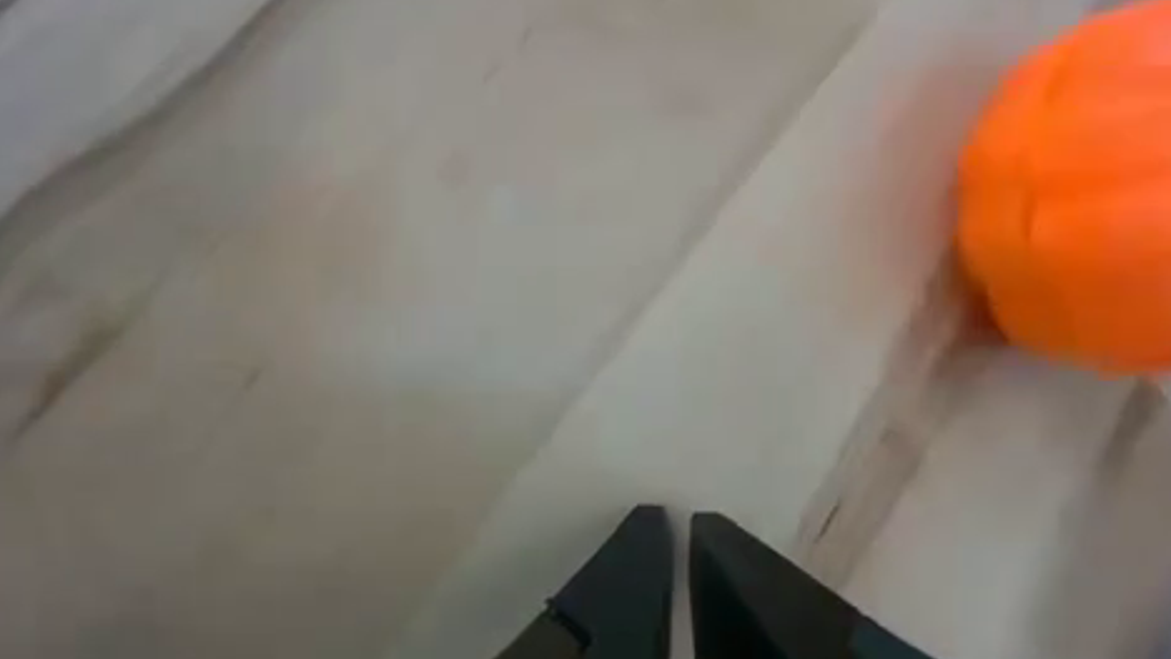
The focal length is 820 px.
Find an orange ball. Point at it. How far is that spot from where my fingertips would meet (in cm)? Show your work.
Where the fingertips would meet: pixel (678, 545), depth ≈ 11.0 cm
Orange ball: pixel (1152, 194), depth ≈ 9.5 cm
Forward = object depth - fingertip depth = 9.5 - 11.0 = -1.5 cm
Right of the fingertips ≈ 5.5 cm
Down from the fingertips ≈ -4.4 cm
Total distance = √(forward² + right² + down²) = √((-1.5)² + 5.5² + (-4.4)²) = 7.2 cm
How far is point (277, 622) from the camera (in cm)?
8.2
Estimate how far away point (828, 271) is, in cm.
10.8
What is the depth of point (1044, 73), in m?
0.10
